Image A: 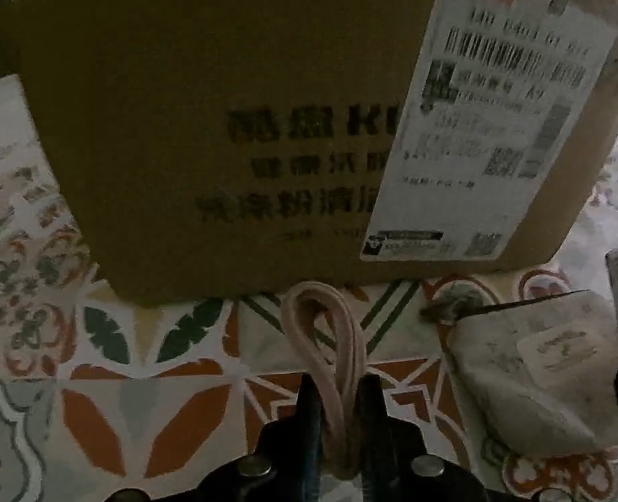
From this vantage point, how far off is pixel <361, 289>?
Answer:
20.1cm
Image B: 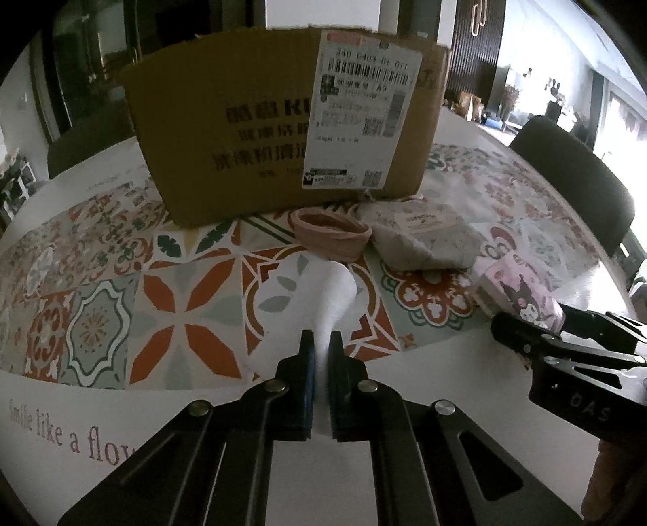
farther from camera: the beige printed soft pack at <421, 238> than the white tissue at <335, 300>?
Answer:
yes
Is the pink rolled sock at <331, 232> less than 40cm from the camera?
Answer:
yes
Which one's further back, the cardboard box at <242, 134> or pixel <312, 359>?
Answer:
the cardboard box at <242, 134>
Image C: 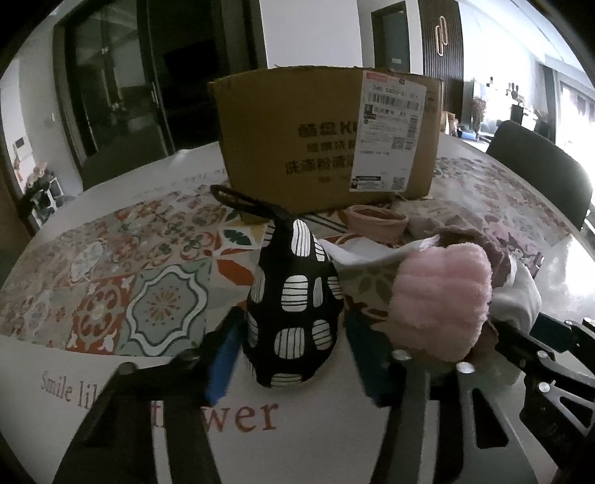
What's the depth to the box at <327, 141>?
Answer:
19.0cm
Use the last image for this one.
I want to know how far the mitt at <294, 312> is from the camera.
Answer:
10.2cm
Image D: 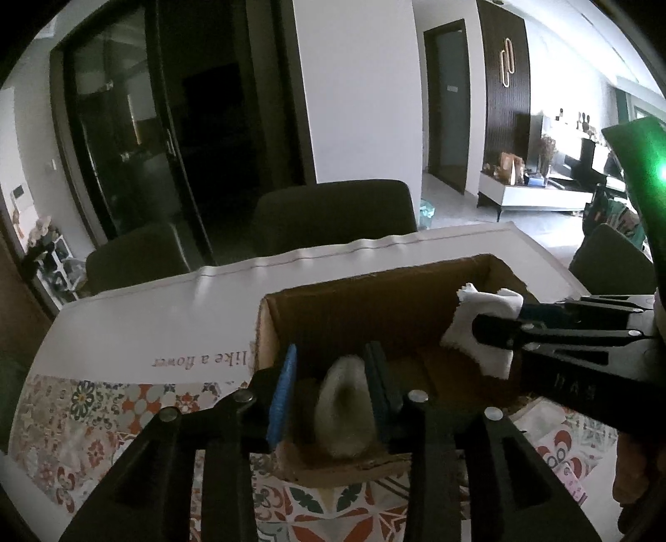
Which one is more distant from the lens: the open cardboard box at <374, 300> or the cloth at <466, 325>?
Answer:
the open cardboard box
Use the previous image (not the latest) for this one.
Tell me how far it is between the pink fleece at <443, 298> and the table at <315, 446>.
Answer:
10.3cm
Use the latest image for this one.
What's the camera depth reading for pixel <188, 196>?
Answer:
126.1cm
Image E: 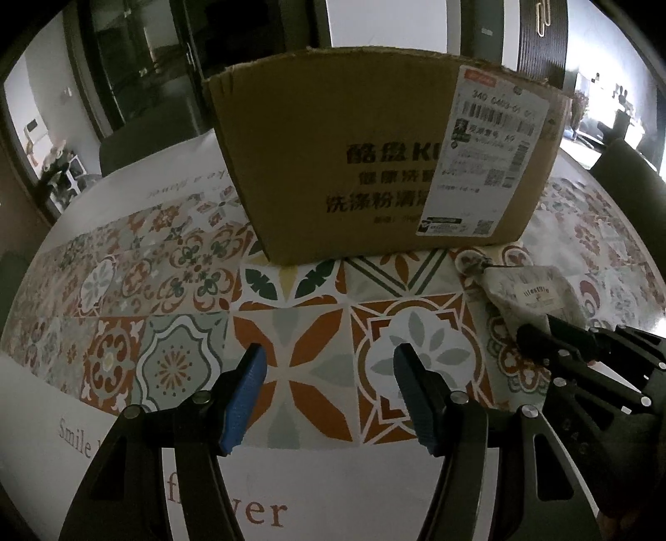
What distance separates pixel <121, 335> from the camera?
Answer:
18.4cm
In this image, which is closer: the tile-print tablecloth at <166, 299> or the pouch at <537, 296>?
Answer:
the pouch
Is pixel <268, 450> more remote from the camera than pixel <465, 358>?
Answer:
no
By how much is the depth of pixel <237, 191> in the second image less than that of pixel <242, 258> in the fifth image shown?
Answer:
4.0cm
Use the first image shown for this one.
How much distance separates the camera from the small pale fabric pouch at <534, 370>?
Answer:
15.3cm
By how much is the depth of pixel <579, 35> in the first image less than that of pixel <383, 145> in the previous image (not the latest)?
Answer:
106.3cm
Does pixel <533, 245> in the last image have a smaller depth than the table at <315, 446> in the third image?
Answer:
no
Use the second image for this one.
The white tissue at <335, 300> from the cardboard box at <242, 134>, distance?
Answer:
12.6cm
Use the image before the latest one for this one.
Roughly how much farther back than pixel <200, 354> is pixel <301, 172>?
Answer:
89.8cm
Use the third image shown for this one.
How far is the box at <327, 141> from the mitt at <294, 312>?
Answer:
15.8cm
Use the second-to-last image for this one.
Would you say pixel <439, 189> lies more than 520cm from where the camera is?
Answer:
no
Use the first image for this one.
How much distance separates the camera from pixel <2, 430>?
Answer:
14.4cm
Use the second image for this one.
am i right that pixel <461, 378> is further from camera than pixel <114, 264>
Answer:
no
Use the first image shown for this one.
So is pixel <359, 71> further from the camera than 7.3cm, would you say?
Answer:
yes
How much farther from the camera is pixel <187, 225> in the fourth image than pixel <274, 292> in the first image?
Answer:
119.4cm
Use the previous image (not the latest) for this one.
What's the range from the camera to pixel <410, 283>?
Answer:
23.0cm
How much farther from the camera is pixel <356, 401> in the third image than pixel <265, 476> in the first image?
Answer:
3.8cm
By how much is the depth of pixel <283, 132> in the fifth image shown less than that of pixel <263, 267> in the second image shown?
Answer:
6.1cm
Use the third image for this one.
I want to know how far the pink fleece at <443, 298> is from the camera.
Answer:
8.8cm
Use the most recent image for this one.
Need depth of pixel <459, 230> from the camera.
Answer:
17.9cm
